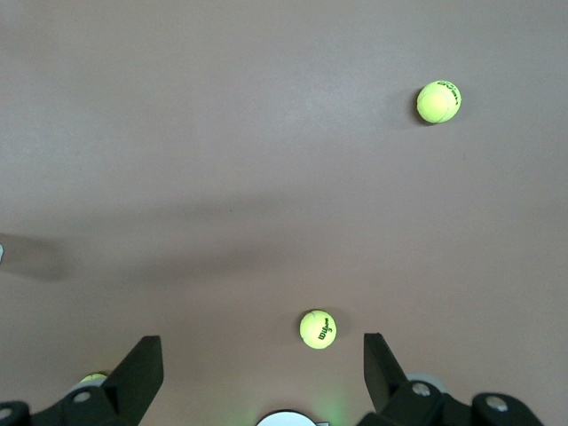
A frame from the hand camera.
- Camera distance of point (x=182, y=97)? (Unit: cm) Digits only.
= 59.0
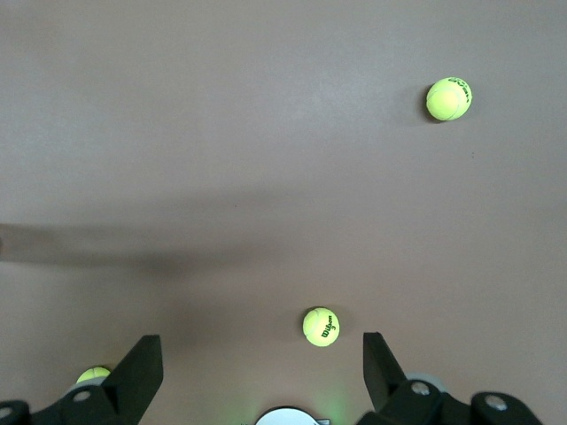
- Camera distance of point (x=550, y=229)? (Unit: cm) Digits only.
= 63.0
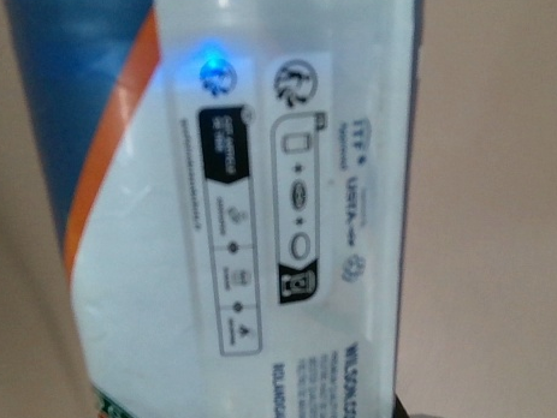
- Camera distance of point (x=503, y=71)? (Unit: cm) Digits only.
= 27.2
